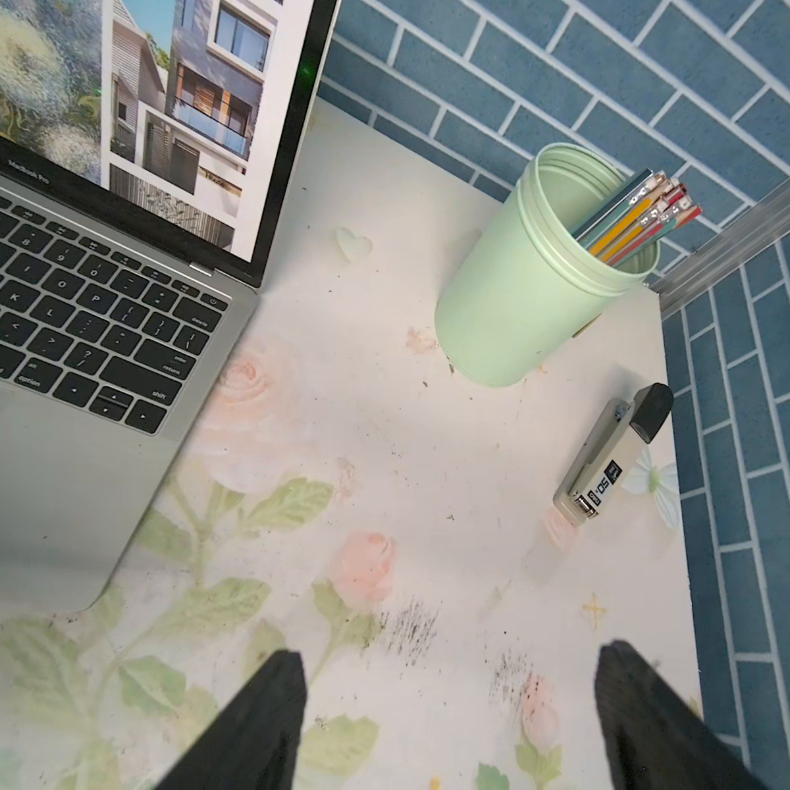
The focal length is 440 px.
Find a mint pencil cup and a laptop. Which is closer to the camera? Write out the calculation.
Mint pencil cup: at (527, 289), depth ≈ 31.5 cm
Laptop: at (49, 155), depth ≈ 28.5 cm
Compare the depths: 28.5 < 31.5
Closer to the camera: laptop
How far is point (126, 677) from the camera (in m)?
0.233
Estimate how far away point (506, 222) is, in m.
0.312
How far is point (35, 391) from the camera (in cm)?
25.5
